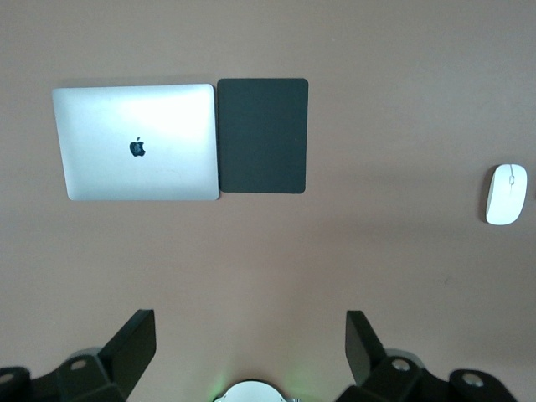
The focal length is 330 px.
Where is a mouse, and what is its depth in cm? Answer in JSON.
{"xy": [506, 195], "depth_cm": 57.9}
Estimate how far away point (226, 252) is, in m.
0.654
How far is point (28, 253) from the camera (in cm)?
67.6
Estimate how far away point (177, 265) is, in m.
0.666
